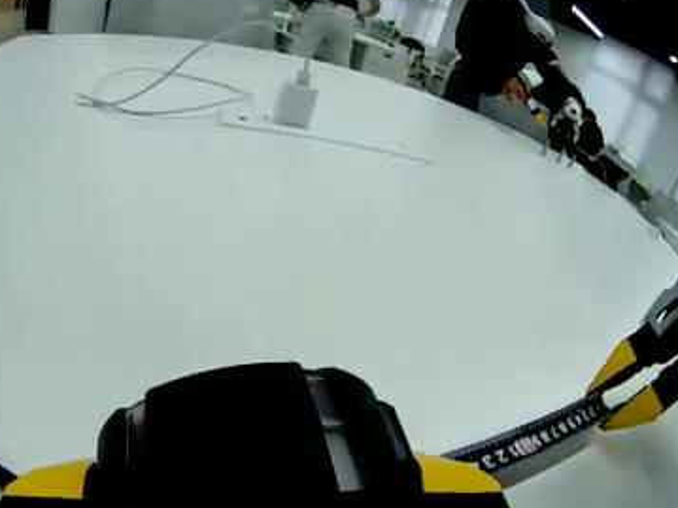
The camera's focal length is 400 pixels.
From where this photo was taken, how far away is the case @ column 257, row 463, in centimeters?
roughly 7 centimeters
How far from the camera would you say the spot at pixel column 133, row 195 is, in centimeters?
roughly 26 centimeters
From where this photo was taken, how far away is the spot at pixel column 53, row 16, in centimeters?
roughly 298 centimeters
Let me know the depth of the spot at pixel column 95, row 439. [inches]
roughly 5 inches
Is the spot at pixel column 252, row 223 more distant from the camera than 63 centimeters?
nope
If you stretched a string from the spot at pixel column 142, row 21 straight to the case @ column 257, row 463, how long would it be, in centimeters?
roughly 110 centimeters
